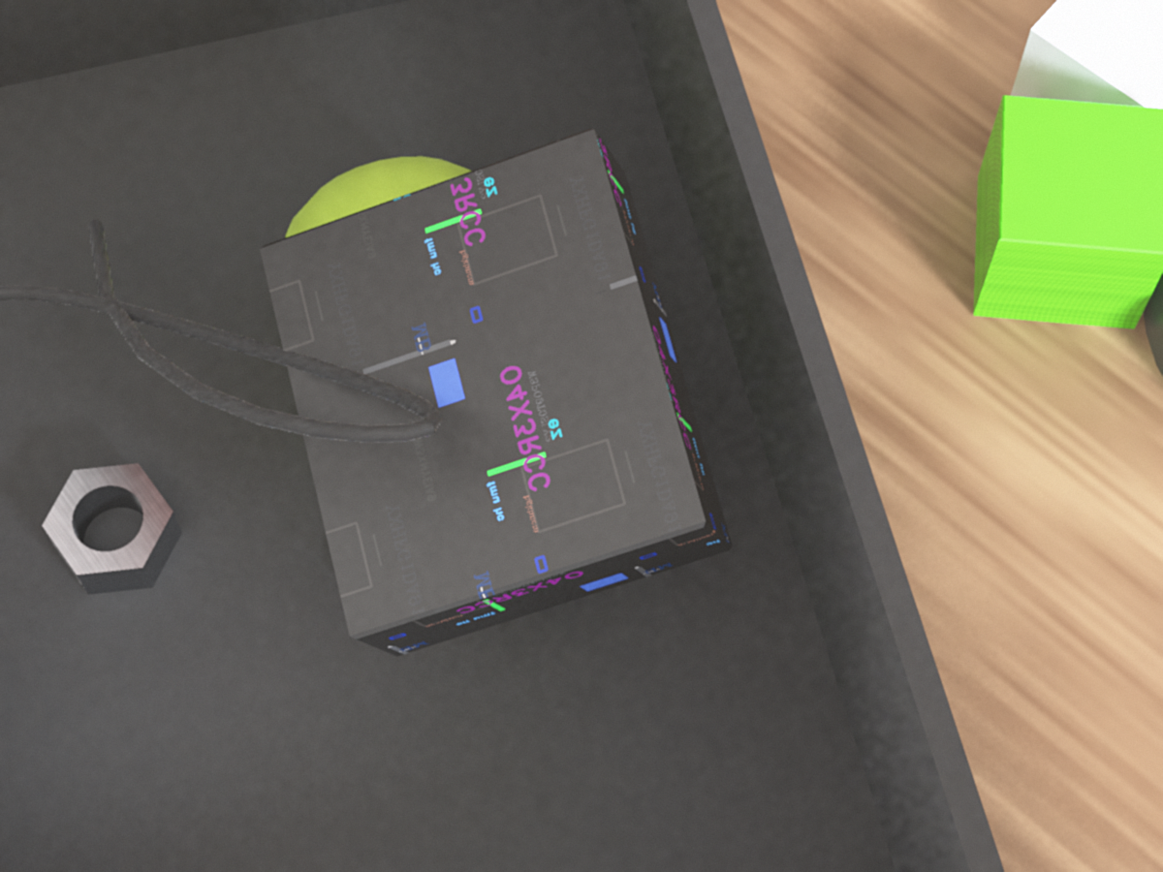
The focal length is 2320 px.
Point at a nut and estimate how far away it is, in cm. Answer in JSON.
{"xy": [100, 498], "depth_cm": 53.6}
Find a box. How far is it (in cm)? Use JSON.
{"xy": [515, 389], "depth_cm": 45.9}
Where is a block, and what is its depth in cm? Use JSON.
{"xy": [1070, 212], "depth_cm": 53.3}
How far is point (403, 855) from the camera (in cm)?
51.0
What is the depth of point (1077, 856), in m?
0.513
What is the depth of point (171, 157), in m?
0.581
